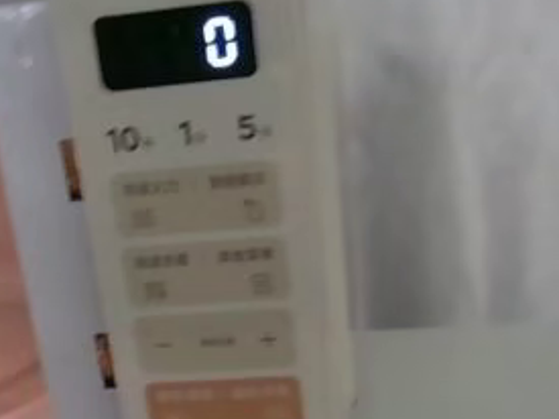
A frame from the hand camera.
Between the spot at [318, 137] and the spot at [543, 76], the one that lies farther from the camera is the spot at [543, 76].
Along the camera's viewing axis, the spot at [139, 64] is 0.266 meters out.
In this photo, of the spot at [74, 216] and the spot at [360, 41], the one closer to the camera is the spot at [74, 216].
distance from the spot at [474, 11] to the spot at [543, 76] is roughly 0.070 meters
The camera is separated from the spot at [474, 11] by 0.607 meters.
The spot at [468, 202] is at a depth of 0.638 meters.
